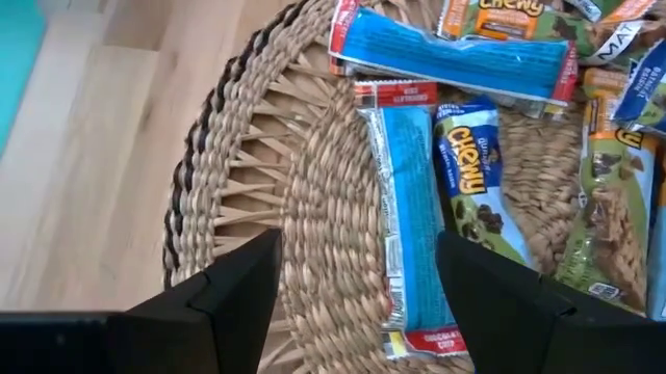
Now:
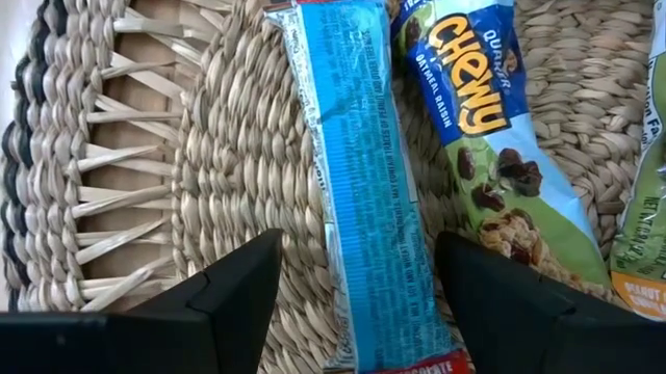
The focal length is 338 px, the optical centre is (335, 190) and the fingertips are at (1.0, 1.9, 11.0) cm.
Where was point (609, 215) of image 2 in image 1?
[559, 253]
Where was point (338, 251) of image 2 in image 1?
[398, 250]
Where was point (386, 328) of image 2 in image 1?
[425, 299]
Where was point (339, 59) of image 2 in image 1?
[404, 140]
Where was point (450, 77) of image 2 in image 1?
[457, 160]
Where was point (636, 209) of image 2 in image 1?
[571, 247]
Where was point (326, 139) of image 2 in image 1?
[395, 184]
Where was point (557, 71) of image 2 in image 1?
[526, 161]
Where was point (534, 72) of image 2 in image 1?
[512, 160]
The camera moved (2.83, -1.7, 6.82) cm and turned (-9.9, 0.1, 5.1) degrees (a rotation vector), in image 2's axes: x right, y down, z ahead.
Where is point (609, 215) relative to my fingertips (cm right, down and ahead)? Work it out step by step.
In image 1: (559, 253)
Lens distortion: small
With the camera's turn undone = (559, 253) rotated by (9.9, -0.1, -5.1) degrees = (558, 174)
Parallax in x = 558 - 609 = -51 px
Pixels from centre = 558 - 335 = 223 px
Depth = (focal length * move right - pixels from centre * move ahead) / parallax = (338 * 2.83 - 223 * 6.82) / (-51) = (956.54 - 1520.86) / (-51) = -564.32 / (-51) = 11.1 cm
Right of the camera = (x - centre x) * depth / focal length = (609 - 335) * 11.1 / 338 = 9.0 cm
Down from the camera = (y - centre y) * depth / focal length = (215 - 190) * 11.1 / 338 = 0.8 cm
Offset = (right, down, depth) - fingertips = (9.0, 0.8, 11.1) - (1.0, 1.9, 11.0) = (8.0, -1.1, 0.1) cm
Between the fingers? no
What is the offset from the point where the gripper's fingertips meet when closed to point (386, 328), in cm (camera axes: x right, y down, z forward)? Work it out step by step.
In image 1: (425, 299)
Lens distortion: small
With the camera's turn undone = (425, 299) rotated by (9.9, -0.1, -5.1) degrees = (427, 229)
Parallax in y = 229 - 328 = -99 px
Pixels from centre = 229 - 190 = 39 px
Depth = (focal length * move down - pixels from centre * move ahead) / parallax = (338 * (-1.7) - 39 * 6.82) / (-99) = (-574.6 - 265.98) / (-99) = -840.58 / (-99) = 8.5 cm
Right of the camera = (x - centre x) * depth / focal length = (386 - 335) * 8.5 / 338 = 1.3 cm
Down from the camera = (y - centre y) * depth / focal length = (328 - 190) * 8.5 / 338 = 3.5 cm
Offset = (right, down, depth) - fingertips = (1.3, 3.5, 8.5) - (1.0, 1.9, 11.0) = (0.3, 1.6, -2.5) cm
Between the fingers? maybe
